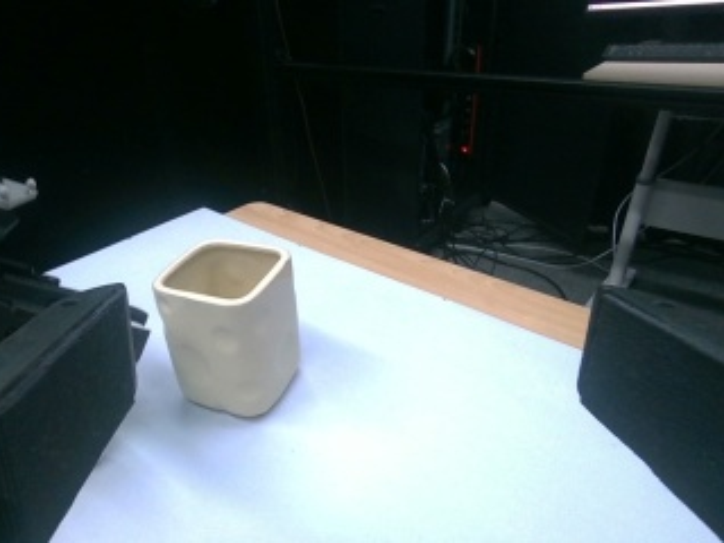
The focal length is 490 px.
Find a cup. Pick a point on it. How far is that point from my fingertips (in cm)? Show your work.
Where the fingertips would meet: at (339, 299), depth ~ 11.2 cm
Cup: at (231, 329), depth ~ 31.9 cm
Ahead = object depth - fingertip depth = 31.9 - 11.2 = 20.7 cm
Right of the fingertips ~ -5.3 cm
Down from the fingertips ~ 3.1 cm
Total distance = sqrt(ahead**2 + right**2 + down**2) = sqrt(20.7**2 + (-5.3)**2 + 3.1**2) = 21.6 cm
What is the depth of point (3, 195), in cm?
25.5
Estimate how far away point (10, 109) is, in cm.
114.7
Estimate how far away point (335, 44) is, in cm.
146.1
